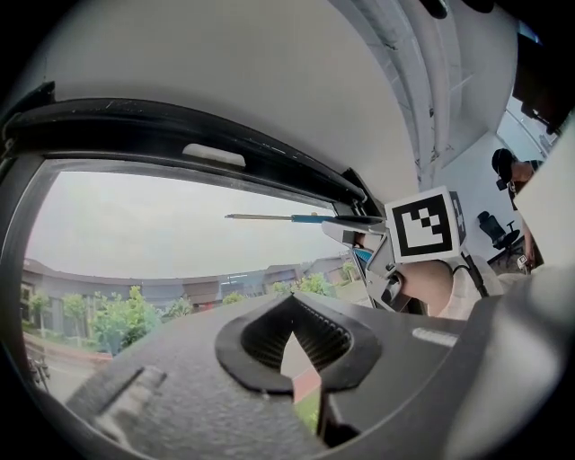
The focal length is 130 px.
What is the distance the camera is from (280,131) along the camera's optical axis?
0.917 ft

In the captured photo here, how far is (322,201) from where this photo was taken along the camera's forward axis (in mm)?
430

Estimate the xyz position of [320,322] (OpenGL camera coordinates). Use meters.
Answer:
(0.019, -0.058, -0.072)

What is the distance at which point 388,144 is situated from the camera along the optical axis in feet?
1.218

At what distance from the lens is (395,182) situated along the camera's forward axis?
2.069ft

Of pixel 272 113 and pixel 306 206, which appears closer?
pixel 272 113

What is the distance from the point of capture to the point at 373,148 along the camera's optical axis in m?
0.382

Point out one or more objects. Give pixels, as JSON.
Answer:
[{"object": "blade", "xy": [269, 217]}]

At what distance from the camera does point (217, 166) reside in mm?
149

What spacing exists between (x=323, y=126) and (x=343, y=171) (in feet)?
0.705

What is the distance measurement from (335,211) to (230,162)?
37.7cm

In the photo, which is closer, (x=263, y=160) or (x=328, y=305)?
(x=328, y=305)

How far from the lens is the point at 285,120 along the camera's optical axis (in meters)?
0.257

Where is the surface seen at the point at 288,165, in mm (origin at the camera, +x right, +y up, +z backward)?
(-1, 98, -206)

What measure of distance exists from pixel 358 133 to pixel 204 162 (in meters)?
0.403

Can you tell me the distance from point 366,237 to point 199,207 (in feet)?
0.842

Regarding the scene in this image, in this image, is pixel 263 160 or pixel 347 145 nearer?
pixel 263 160

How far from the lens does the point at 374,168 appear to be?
48.2cm
